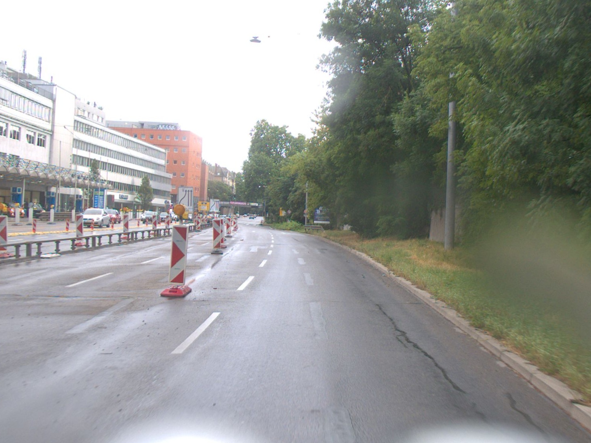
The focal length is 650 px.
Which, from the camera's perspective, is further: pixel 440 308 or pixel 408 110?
pixel 408 110

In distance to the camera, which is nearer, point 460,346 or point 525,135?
point 460,346

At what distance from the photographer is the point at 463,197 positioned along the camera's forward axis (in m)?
23.9

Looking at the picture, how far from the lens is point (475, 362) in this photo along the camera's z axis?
23.0 feet

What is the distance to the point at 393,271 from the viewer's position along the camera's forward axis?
17935 millimetres

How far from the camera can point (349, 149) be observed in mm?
37084

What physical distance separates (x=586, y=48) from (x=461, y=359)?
711 centimetres

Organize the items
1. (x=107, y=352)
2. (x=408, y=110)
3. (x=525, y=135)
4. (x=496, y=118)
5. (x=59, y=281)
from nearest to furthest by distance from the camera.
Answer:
(x=107, y=352), (x=525, y=135), (x=496, y=118), (x=59, y=281), (x=408, y=110)

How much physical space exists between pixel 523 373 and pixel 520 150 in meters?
5.02

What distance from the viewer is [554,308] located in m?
9.94

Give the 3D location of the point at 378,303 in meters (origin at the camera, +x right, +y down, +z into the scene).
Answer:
(1.52, 1.42, 11.86)

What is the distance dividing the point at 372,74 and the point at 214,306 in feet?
72.6

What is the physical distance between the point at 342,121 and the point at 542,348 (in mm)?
28920

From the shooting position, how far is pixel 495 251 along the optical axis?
2170 cm

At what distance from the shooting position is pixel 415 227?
31.1 m

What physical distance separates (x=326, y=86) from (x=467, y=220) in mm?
12843

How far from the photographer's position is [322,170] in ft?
155

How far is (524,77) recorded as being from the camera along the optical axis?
11522 mm

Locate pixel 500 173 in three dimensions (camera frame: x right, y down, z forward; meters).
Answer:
(4.18, -0.94, 13.02)

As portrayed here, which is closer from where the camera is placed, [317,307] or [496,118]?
[317,307]

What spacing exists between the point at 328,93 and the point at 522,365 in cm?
3058

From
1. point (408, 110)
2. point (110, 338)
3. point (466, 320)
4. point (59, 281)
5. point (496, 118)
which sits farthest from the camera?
point (408, 110)

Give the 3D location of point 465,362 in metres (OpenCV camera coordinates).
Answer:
(1.84, 1.45, 6.94)
